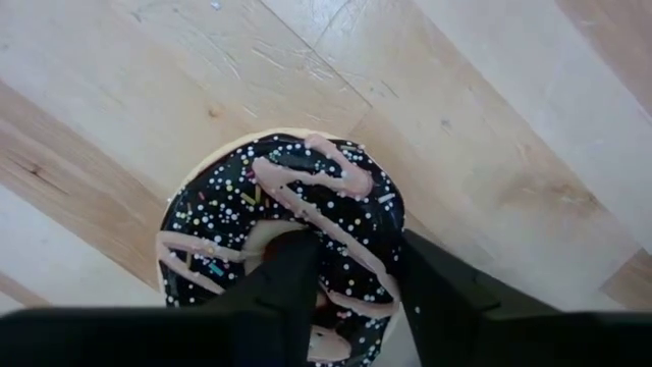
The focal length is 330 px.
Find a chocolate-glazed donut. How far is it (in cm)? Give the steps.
Pixel: (276, 218)
Opposite edges: (180, 189), (396, 282)
Size in the image = √((396 - 180)² + (282 - 189)²) = 235 px
Physical size ≈ 7.4 cm
Distance from the camera = focal length · physical size / size in the image = 330 · 7.4 / 235 = 10.4 cm
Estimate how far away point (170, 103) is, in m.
0.142
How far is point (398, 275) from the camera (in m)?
0.100
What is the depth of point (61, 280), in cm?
15.5
